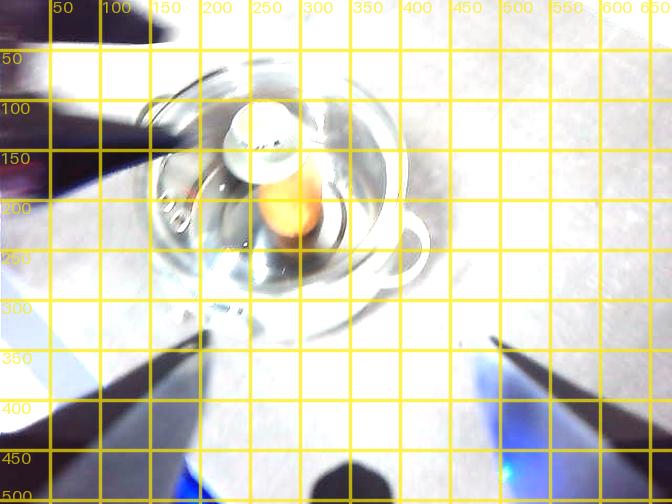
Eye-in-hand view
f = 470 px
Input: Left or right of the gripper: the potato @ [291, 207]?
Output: left
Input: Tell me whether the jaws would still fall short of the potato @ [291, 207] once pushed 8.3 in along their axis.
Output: yes
